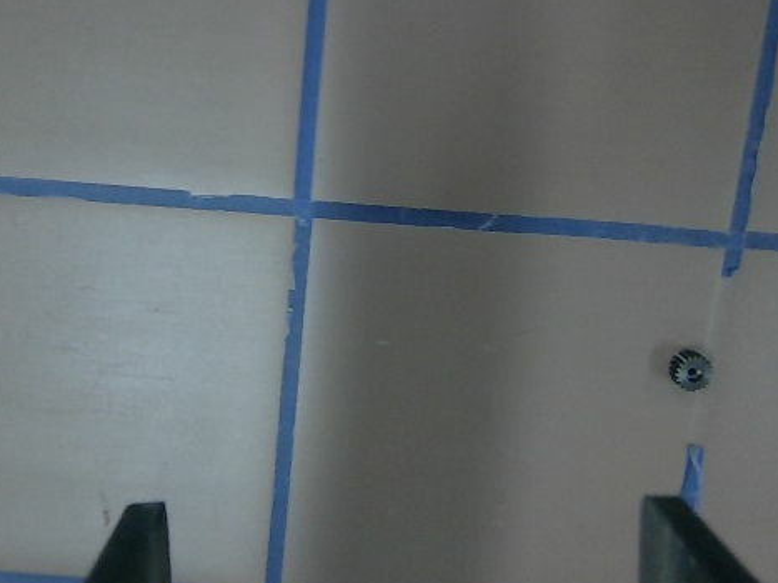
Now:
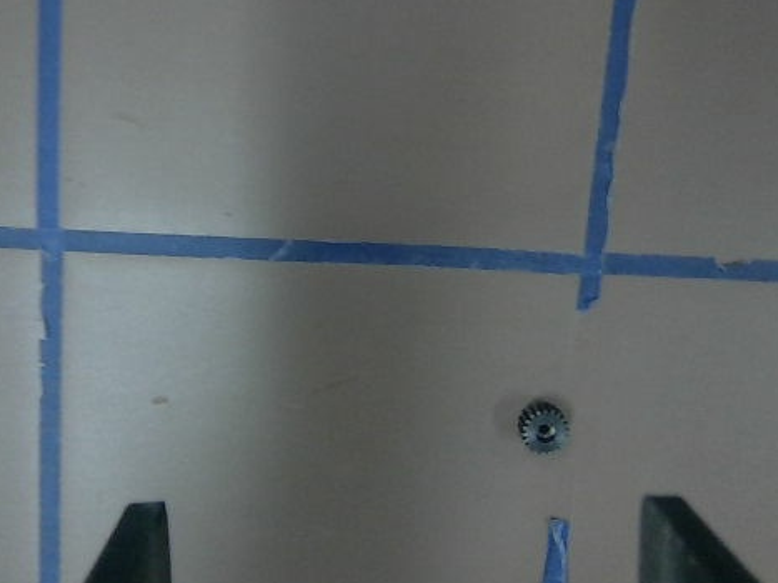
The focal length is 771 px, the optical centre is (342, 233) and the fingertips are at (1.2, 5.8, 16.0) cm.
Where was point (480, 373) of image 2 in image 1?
[642, 325]
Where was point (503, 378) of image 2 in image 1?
[660, 330]
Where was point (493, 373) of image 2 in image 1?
[652, 326]
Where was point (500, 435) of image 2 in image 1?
[654, 375]
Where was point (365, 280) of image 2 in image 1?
[554, 248]
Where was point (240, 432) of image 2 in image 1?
[446, 369]
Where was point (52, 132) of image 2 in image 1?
[312, 123]
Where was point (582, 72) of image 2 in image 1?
[738, 86]
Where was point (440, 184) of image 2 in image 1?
[619, 173]
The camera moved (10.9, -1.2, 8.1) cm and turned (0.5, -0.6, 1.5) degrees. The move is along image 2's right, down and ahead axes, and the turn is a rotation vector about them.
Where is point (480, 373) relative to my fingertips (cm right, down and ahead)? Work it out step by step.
Match in image 1: (642, 325)
Lens distortion: small
With the camera's turn undone = (642, 325) rotated by (-0.5, 0.6, -1.5) degrees = (654, 324)
Shift in x = 654 - 480 = 174 px
Pixels from centre = 654 - 342 = 312 px
Depth = (focal length * move right - pixels from centre * move ahead) / shift = (771 * 10.9 - 312 * 8.1) / 174 = (8403.9 - 2527.2) / 174 = 5876.7 / 174 = 33.8 cm
Right of the camera = (x - centre x) * depth / focal length = (480 - 342) * 33.8 / 771 = 6.0 cm
Down from the camera = (y - centre y) * depth / focal length = (373 - 233) * 33.8 / 771 = 6.1 cm
Offset = (right, down, depth) - fingertips = (6.0, 6.1, 33.8) - (1.2, 5.8, 16.0) = (4.8, 0.3, 17.8) cm
Is that point where the fingertips would close? no
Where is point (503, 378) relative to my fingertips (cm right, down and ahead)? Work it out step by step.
Match in image 1: (660, 330)
Lens distortion: small
With the camera's turn undone = (660, 330) rotated by (-0.5, 0.6, -1.5) degrees = (672, 329)
Shift in x = 672 - 503 = 169 px
Pixels from centre = 672 - 342 = 330 px
Depth = (focal length * move right - pixels from centre * move ahead) / shift = (771 * 10.9 - 330 * 8.1) / 169 = (8403.9 - 2673) / 169 = 5730.9 / 169 = 33.9 cm
Right of the camera = (x - centre x) * depth / focal length = (503 - 342) * 33.9 / 771 = 7.1 cm
Down from the camera = (y - centre y) * depth / focal length = (378 - 233) * 33.9 / 771 = 6.4 cm
Offset = (right, down, depth) - fingertips = (7.1, 6.4, 33.9) - (1.2, 5.8, 16.0) = (5.9, 0.6, 17.9) cm
Is that point where the fingertips would close? no
